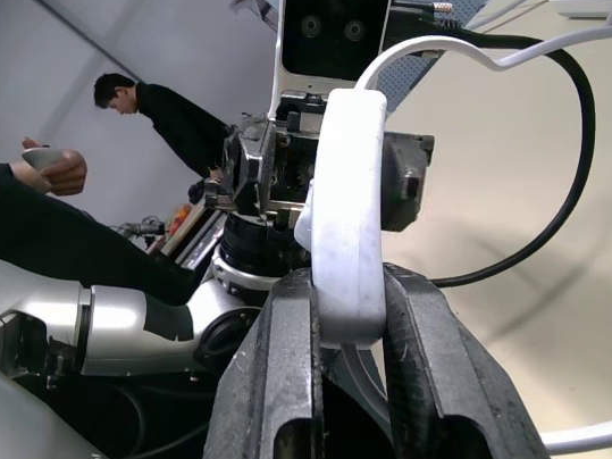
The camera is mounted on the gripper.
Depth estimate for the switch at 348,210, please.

8.8 cm.

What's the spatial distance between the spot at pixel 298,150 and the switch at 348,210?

9.2 cm.

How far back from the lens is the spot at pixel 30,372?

29.2 cm.

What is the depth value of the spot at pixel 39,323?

28.5 cm.

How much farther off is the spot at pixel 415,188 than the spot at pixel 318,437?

5.8 cm.

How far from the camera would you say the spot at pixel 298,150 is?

17.6 cm.

